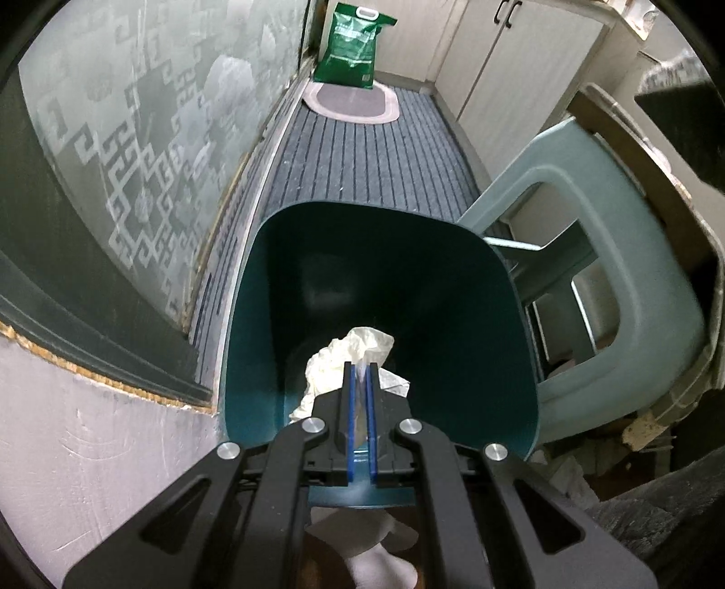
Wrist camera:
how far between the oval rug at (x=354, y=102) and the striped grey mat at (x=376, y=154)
38.3 cm.
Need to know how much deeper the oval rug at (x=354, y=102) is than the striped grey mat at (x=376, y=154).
15.1 cm.
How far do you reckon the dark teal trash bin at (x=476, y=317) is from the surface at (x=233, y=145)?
41.8 cm.
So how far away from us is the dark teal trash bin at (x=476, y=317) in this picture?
26.7 cm.
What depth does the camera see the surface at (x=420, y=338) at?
37.9 cm.
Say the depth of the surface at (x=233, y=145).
35.3 cm.
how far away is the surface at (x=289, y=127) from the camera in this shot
69.6 cm.
